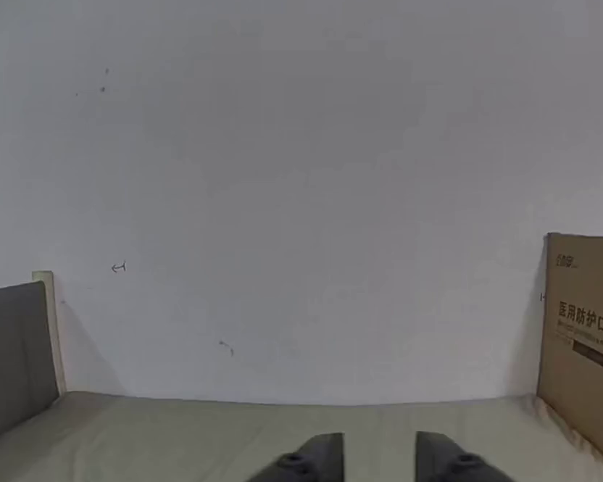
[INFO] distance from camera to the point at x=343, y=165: 1098 millimetres.
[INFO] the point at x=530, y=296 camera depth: 1054 millimetres.
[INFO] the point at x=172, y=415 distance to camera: 1028 millimetres.
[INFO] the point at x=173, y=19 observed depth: 1136 millimetres.
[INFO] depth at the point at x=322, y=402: 1113 millimetres.
